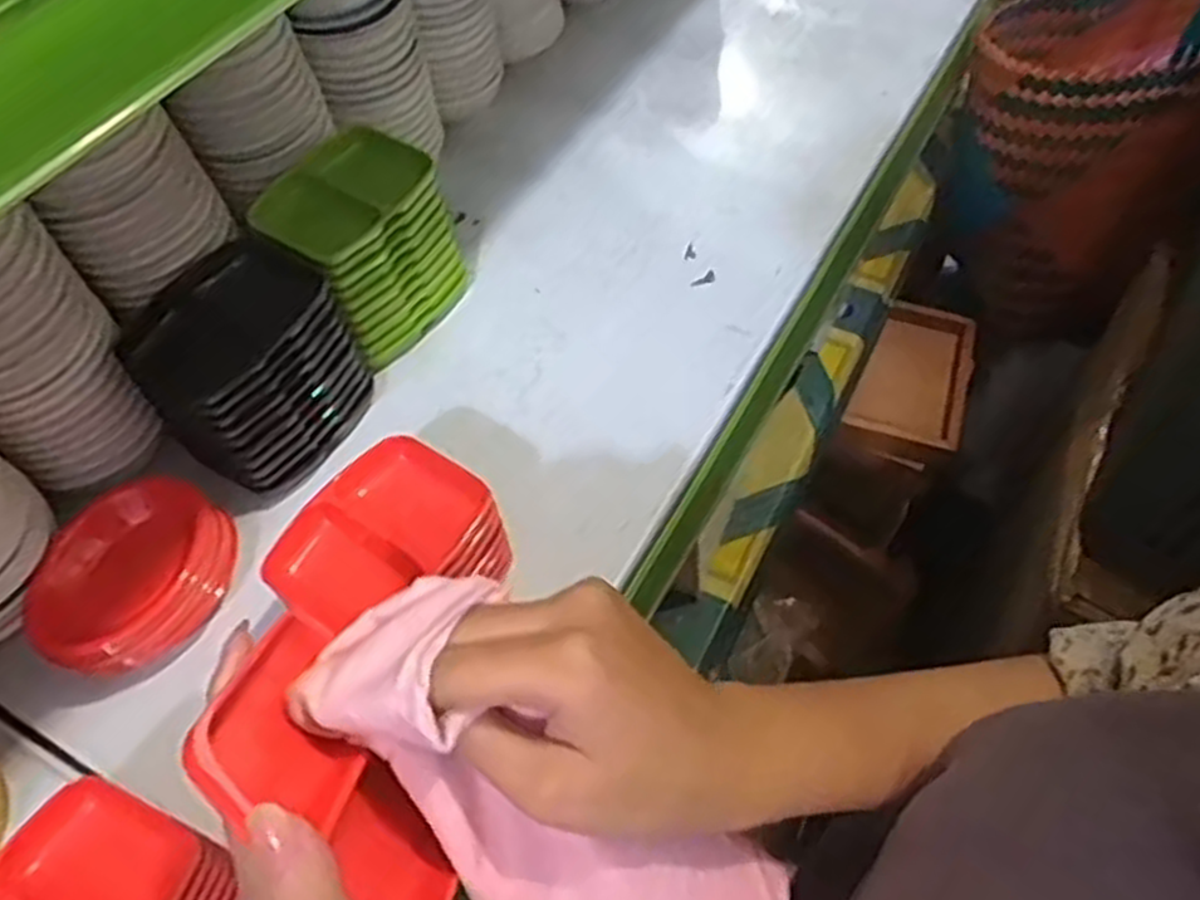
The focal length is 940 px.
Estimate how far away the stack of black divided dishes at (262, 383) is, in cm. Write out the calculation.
Edges: (176, 277), (336, 448)
True span ≈ 13.3 cm
Span in the image = √((336 − 176)² + (448 − 277)²) = 234 px
Depth = focal length × true span / span in the image = 940 × 13.3 / 234 = 53.4 cm
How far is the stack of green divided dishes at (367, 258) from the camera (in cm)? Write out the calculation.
Edges: (306, 154), (446, 316)
True span ≈ 13.3 cm
Span in the image = √((446 − 306)² + (316 − 154)²) = 214 px
Depth = focal length × true span / span in the image = 940 × 13.3 / 214 = 58.4 cm
